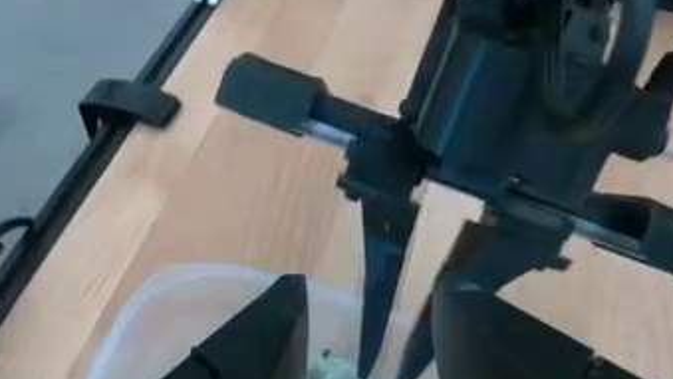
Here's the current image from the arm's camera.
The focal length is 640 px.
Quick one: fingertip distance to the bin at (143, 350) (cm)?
About 21.6 cm.
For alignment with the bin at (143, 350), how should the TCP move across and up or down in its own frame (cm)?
8.7 cm left, 11.9 cm down.
